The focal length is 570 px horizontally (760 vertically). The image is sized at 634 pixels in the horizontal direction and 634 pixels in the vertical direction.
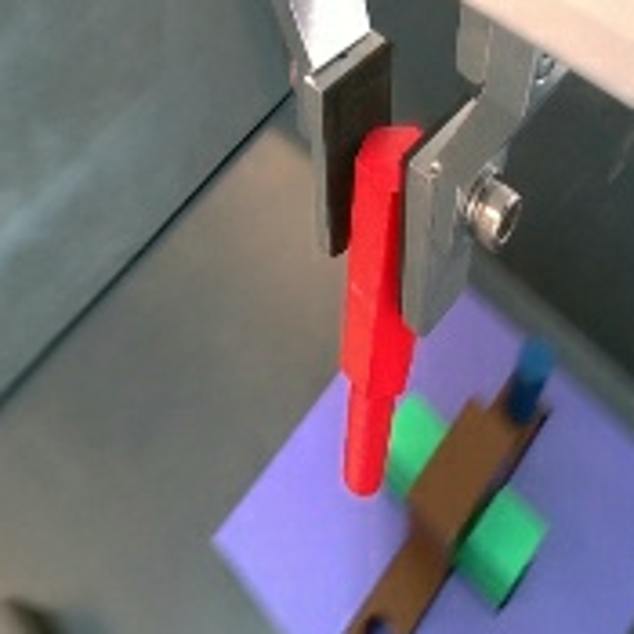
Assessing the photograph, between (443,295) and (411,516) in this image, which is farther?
(411,516)

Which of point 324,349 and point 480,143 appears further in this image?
point 324,349

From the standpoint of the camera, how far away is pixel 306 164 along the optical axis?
0.576 m

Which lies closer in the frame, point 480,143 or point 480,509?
point 480,143

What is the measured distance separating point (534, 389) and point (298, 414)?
204 mm

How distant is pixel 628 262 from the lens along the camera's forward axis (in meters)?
0.409

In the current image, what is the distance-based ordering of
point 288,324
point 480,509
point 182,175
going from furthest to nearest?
point 182,175 → point 288,324 → point 480,509

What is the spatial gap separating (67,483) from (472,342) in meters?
0.340

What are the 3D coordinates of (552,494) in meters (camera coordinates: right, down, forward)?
(0.159, 0.090, 0.365)

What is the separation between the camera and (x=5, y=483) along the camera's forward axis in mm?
481

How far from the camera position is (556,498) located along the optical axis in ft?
1.194

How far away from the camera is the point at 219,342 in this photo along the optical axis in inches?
20.01

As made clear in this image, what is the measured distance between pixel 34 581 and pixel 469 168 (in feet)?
1.483

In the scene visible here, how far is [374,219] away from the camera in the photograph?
0.457ft

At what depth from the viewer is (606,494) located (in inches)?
14.16

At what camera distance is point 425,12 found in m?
0.456

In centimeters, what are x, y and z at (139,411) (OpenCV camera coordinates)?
(-15.1, 6.1, 49.2)

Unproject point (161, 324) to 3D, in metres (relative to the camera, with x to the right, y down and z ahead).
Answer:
(-0.140, 0.006, 0.523)

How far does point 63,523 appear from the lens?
1.511ft

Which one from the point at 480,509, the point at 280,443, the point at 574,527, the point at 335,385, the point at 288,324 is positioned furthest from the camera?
the point at 288,324

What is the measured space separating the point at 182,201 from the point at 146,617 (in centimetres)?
29.3

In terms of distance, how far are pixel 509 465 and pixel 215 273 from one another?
0.313 m

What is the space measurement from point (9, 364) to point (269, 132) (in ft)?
0.964
